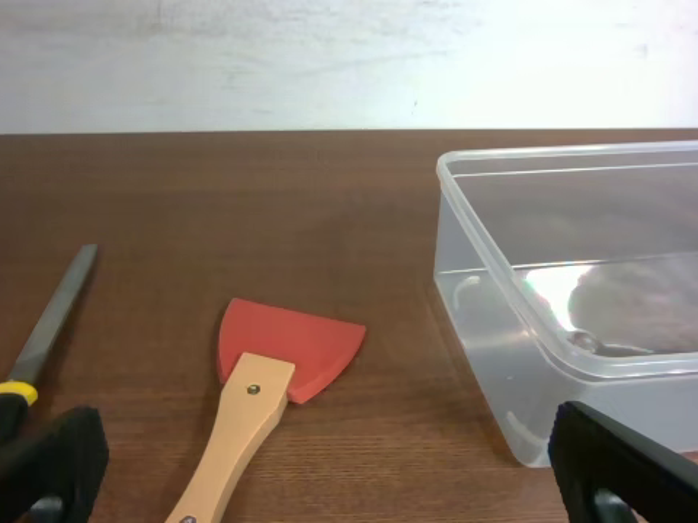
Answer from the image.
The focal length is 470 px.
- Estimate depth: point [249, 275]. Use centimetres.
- 36.7 centimetres or so.
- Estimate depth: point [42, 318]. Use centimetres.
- 31.1 centimetres or so.
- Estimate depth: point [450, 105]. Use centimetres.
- 60.2 centimetres or so.
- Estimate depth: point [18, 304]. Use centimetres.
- 33.4 centimetres or so.
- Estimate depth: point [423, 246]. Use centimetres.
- 40.4 centimetres or so.
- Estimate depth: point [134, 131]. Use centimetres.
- 58.9 centimetres or so.
